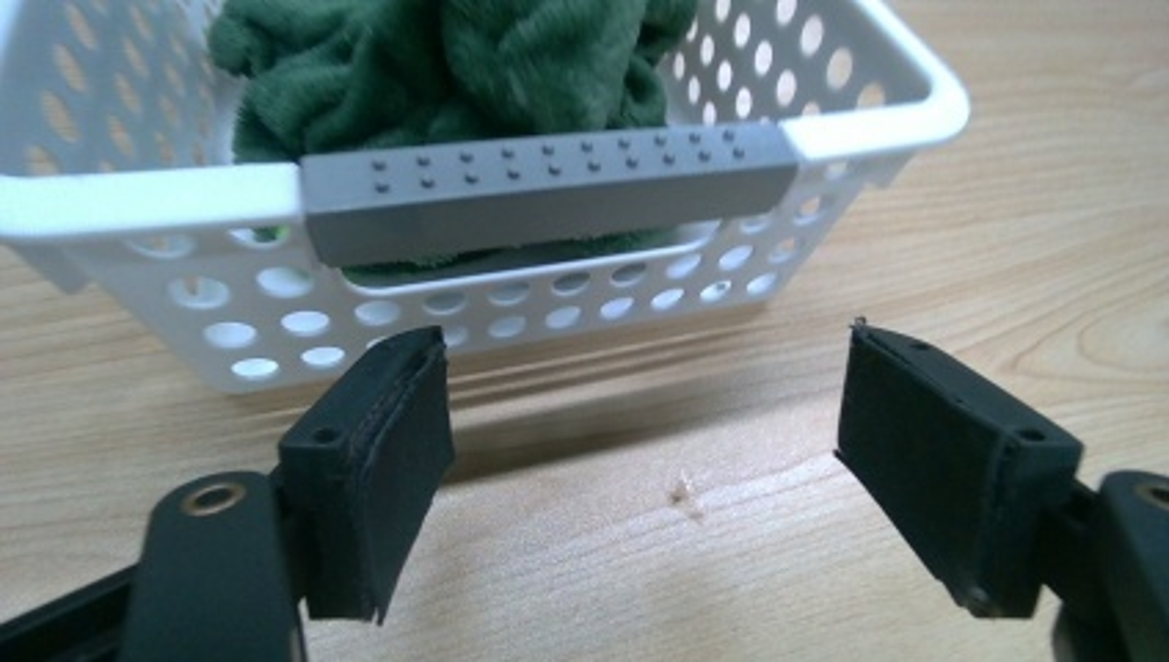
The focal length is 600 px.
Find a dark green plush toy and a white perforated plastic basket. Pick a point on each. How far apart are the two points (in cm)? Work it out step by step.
Dark green plush toy: at (376, 73), depth ≈ 14.1 cm
White perforated plastic basket: at (130, 208), depth ≈ 8.1 cm
Difference across the image ≈ 4.6 cm
Depth difference = 14.1 - 8.1 = 6.0 cm
Distance = √(difference across the image² + depth difference²) = √(4.6² + 6.0²) = 7.6 cm
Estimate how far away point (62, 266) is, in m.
0.088
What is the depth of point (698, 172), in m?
0.098
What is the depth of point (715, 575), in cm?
13.7
